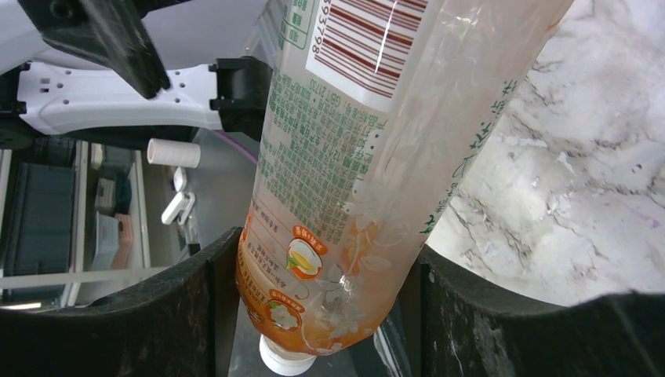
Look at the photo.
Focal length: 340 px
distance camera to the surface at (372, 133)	7.6 cm
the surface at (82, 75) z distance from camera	35.4 cm
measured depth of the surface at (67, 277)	162.3 cm
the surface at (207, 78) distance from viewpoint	38.5 cm
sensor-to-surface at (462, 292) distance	7.6 cm
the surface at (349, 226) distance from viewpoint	8.9 cm
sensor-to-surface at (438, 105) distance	7.2 cm
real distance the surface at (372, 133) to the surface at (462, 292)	4.1 cm
